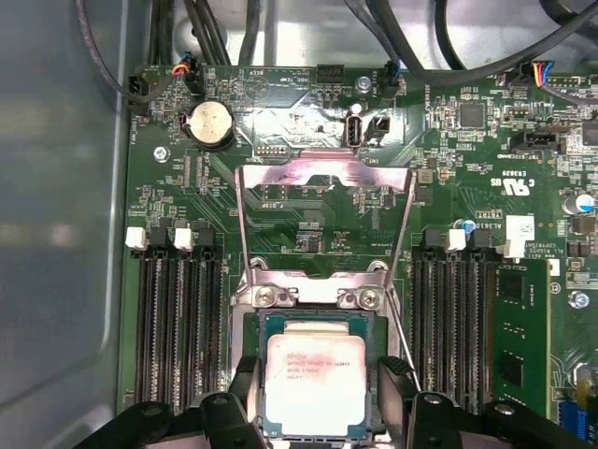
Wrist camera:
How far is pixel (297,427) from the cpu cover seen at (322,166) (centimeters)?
11.6 centimeters.

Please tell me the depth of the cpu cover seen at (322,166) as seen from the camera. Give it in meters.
0.173 meters.

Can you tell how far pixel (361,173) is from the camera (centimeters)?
17.2 centimeters.

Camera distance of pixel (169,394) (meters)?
0.166 meters.

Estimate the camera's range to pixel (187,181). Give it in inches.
6.8 inches.

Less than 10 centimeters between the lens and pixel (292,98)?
No.

